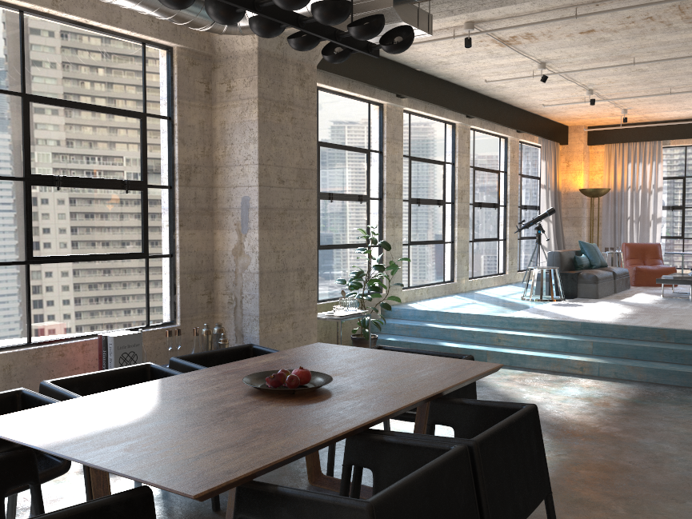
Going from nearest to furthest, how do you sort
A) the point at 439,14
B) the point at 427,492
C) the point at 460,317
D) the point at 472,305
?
1. the point at 427,492
2. the point at 439,14
3. the point at 460,317
4. the point at 472,305

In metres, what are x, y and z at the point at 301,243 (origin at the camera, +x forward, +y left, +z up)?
(7.04, 0.45, 0.16)

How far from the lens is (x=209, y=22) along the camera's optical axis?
5832 mm

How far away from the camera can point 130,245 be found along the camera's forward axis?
6066mm

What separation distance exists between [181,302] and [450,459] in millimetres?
4428

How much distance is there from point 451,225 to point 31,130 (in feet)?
24.1

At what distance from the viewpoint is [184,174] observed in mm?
6477

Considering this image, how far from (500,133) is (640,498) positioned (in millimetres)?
9353

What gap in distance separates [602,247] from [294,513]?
14.4 meters

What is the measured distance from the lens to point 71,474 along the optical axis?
433cm

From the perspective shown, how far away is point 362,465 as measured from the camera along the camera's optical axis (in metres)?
2.84

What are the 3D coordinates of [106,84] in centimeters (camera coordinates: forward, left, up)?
(582, 199, 145)

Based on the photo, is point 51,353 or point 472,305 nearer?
point 51,353

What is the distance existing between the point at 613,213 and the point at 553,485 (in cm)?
1210

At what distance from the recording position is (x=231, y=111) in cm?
662

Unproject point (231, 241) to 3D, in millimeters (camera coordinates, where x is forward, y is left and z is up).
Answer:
(6692, 1085, 167)

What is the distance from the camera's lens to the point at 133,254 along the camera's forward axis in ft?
20.0

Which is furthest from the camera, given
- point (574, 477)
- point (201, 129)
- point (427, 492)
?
point (201, 129)

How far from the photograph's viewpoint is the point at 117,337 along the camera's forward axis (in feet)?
17.3

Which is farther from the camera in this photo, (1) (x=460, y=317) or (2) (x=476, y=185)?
(2) (x=476, y=185)

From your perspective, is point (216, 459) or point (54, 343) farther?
point (54, 343)

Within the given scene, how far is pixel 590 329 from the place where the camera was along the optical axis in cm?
798

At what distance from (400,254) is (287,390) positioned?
22.3 feet
